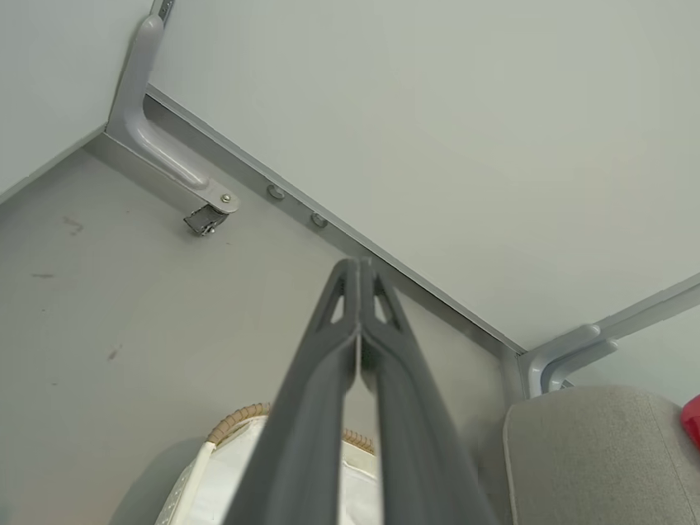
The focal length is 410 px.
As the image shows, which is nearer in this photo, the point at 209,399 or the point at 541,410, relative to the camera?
the point at 209,399

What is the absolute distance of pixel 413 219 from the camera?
0.728 metres

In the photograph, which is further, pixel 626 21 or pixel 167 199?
pixel 167 199

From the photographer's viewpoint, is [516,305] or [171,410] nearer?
[171,410]

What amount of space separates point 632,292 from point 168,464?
0.825 m

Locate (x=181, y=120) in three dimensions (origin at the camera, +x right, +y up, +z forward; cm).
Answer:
(-30.1, 25.6, 70.1)

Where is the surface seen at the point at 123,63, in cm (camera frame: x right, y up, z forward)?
(-27.6, 24.3, 47.0)

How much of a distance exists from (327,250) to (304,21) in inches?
16.37

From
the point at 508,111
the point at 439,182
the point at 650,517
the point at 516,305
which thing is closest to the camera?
the point at 650,517

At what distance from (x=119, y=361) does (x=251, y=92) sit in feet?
1.400

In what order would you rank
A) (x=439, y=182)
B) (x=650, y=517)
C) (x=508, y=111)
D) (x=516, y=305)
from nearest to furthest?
(x=650, y=517) → (x=508, y=111) → (x=439, y=182) → (x=516, y=305)

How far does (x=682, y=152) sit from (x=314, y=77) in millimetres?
551

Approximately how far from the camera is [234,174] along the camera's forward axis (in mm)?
764

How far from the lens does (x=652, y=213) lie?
641 mm

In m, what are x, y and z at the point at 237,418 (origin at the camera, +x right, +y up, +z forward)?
(-0.103, -0.143, 0.371)

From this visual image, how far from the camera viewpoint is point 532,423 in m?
0.628

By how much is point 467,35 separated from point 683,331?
74.4 centimetres

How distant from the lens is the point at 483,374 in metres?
0.908

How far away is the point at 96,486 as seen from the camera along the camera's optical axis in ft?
1.326

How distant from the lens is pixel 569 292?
783 millimetres

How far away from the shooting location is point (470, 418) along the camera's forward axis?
2.634ft

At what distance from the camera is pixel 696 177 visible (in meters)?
0.589

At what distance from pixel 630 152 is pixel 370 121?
39.0cm
